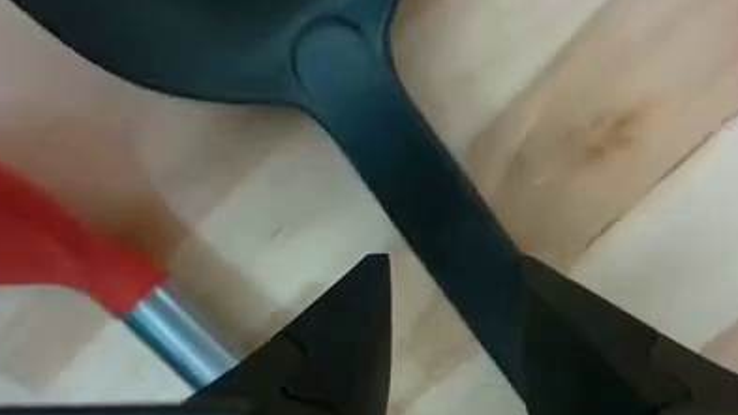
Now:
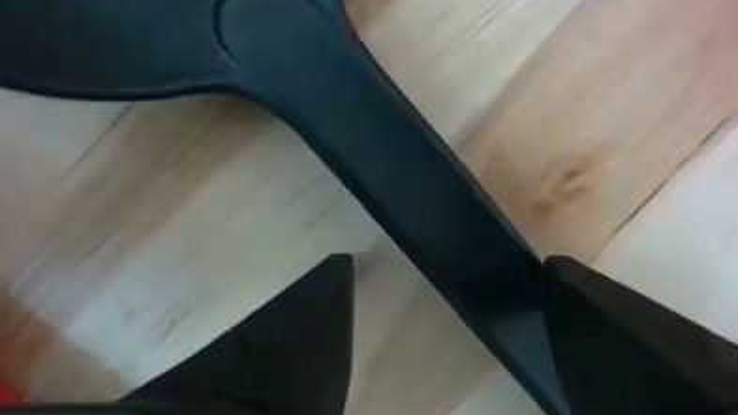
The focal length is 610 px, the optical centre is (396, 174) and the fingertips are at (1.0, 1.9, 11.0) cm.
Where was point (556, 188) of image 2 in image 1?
[606, 135]
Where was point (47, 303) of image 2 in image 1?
[186, 203]
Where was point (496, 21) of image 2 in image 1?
out of view
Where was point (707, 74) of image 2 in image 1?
out of view
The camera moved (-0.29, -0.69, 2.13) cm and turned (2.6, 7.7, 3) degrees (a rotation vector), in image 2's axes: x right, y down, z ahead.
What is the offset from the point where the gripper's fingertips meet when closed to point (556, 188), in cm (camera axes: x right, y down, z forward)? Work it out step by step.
In image 1: (606, 135)
Lens distortion: small
With the camera's turn undone = (606, 135) rotated by (-2.6, -7.7, -3) degrees = (516, 155)
Shift in x = 516 - 556 = -40 px
Pixels from centre = 516 - 396 = 120 px
Depth = (focal length × move right - pixels from centre × move ahead) / shift = (610 × (-0.29) - 120 × 2.13) / (-40) = (-176.9 - 255.6) / (-40) = -432.5 / (-40) = 10.8 cm
Right of the camera = (x - centre x) × depth / focal length = (556 - 396) × 10.8 / 610 = 2.8 cm
Down from the camera = (y - centre y) × depth / focal length = (188 - 174) × 10.8 / 610 = 0.2 cm
Offset = (right, down, depth) - fingertips = (2.8, 0.2, 10.8) - (1.0, 1.9, 11.0) = (1.8, -1.7, -0.2) cm
Between the fingers? maybe
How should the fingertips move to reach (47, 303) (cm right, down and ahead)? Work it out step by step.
In image 1: (186, 203)
Lens distortion: small
With the camera's turn undone = (186, 203) rotated by (-2.6, -7.7, -3) degrees = (91, 247)
Shift in y = 247 - 303 = -56 px
Pixels from centre = 247 - 174 = 73 px
Depth = (focal length × move down - pixels from centre × move ahead) / shift = (610 × (-0.69) - 73 × 2.13) / (-56) = (-420.9 - 155.49) / (-56) = -576.39 / (-56) = 10.3 cm
Right of the camera = (x - centre x) × depth / focal length = (47 - 396) × 10.3 / 610 = -5.9 cm
Down from the camera = (y - centre y) × depth / focal length = (303 - 174) × 10.3 / 610 = 2.2 cm
Offset = (right, down, depth) - fingertips = (-5.9, 2.2, 10.3) - (1.0, 1.9, 11.0) = (-6.9, 0.3, -0.7) cm
Between the fingers? no
